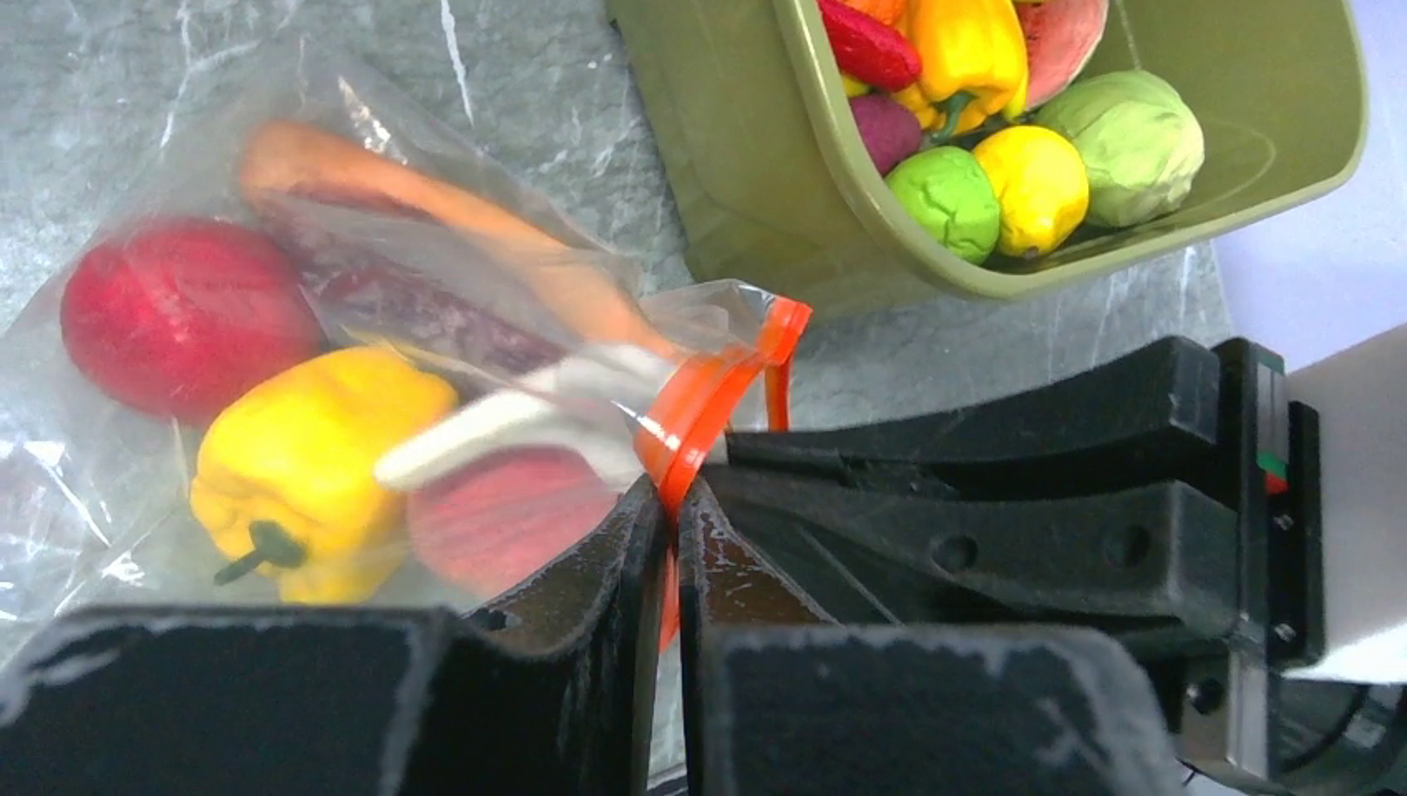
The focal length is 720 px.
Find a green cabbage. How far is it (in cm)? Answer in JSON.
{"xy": [1120, 115], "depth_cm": 40.7}
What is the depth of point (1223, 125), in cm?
43.8
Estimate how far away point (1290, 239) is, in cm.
60.1
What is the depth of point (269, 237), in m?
0.279
